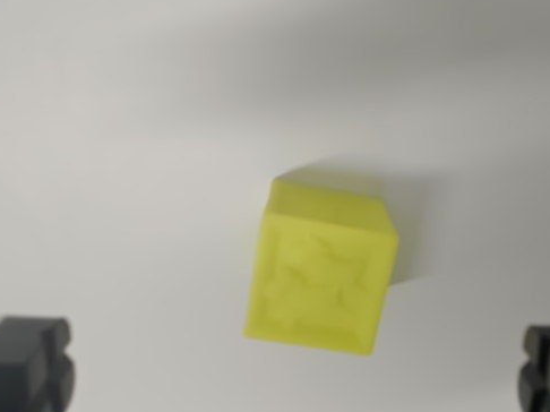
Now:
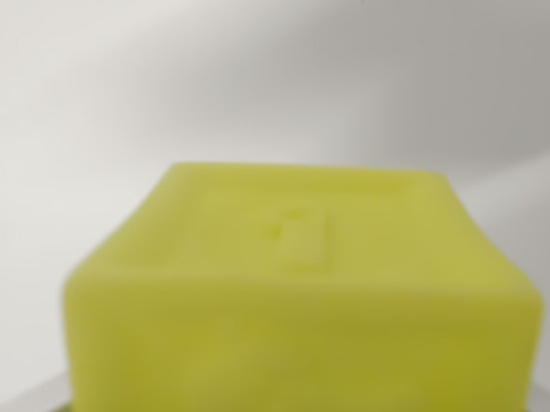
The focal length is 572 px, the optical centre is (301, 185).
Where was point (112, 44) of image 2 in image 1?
[188, 128]
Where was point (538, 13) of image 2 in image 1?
[500, 151]
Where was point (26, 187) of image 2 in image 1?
[103, 220]
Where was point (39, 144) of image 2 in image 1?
[119, 191]
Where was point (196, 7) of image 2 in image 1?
[254, 111]
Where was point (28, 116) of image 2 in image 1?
[115, 169]
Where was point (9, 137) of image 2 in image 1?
[97, 183]
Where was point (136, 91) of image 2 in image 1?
[199, 163]
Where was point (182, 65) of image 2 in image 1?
[237, 150]
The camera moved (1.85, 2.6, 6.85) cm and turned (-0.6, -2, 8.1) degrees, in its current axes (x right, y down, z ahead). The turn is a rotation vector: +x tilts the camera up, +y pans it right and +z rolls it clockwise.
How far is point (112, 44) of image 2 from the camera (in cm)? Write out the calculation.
Same point in image 1: (188, 128)
Lens distortion: small
Corrected for the turn = (188, 128) rotated by (0.6, 2, -8.1) degrees = (201, 137)
Disparity in y = 137 - 44 = 93 px
Pixels from centre = 137 - 185 = -48 px
Depth = (focal length * move down - pixels from centre * move ahead) / disparity = (572 * 2.6 - (-48) * 6.85) / 93 = (1487.2 - (-328.8)) / 93 = 1816 / 93 = 19.5 cm
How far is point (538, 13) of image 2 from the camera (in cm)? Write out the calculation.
Same point in image 1: (500, 151)
Lens distortion: small
Corrected for the turn = (500, 151) rotated by (0.6, 2, -8.1) degrees = (515, 115)
Disparity in y = 115 - 13 = 102 px
Pixels from centre = 115 - 185 = -70 px
Depth = (focal length * move down - pixels from centre * move ahead) / disparity = (572 * 2.6 - (-70) * 6.85) / 102 = (1487.2 - (-479.5)) / 102 = 1966.7 / 102 = 19.3 cm
